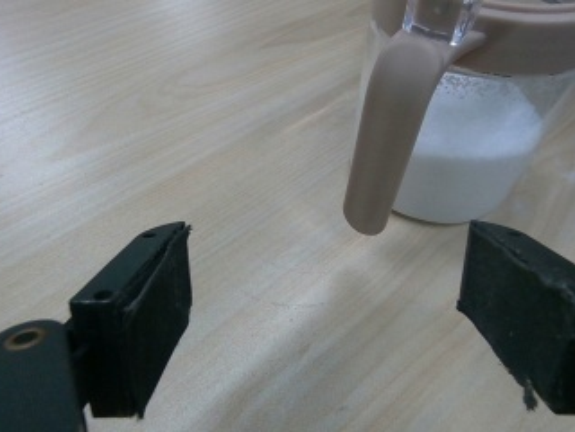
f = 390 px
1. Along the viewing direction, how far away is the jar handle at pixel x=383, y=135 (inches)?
4.5
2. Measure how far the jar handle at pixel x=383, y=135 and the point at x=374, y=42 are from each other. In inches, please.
1.8
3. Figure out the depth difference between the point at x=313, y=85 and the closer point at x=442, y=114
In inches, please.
4.4
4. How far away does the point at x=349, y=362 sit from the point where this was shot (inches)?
5.5
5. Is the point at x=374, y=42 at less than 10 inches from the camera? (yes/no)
Yes
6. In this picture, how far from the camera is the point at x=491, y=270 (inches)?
3.3
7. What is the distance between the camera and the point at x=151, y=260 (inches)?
3.1
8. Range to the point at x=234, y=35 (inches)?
11.5
